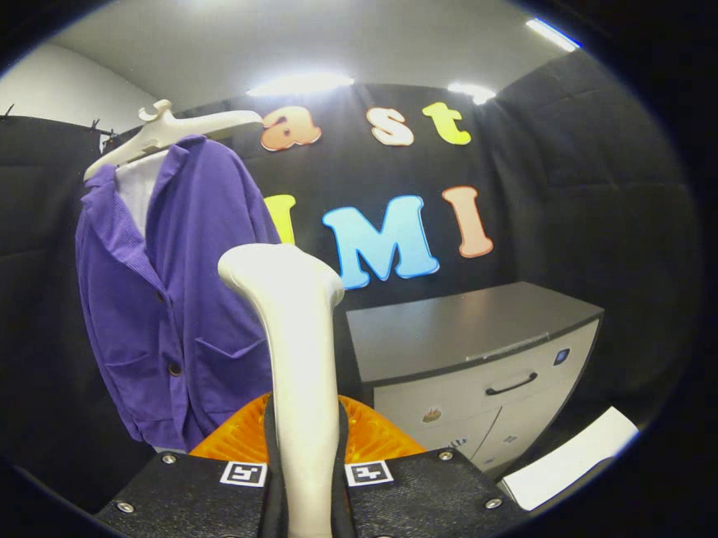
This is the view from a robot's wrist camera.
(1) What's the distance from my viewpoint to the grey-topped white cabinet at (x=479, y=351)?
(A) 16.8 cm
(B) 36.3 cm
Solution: B
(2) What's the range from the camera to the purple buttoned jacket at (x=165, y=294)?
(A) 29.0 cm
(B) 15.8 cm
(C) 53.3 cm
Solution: A
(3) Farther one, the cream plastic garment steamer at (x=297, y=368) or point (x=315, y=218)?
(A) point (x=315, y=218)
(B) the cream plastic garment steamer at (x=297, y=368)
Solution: A
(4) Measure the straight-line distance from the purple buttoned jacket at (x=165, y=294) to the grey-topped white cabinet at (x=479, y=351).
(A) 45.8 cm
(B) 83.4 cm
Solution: A
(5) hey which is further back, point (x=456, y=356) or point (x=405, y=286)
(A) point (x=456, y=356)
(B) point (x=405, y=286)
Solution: B
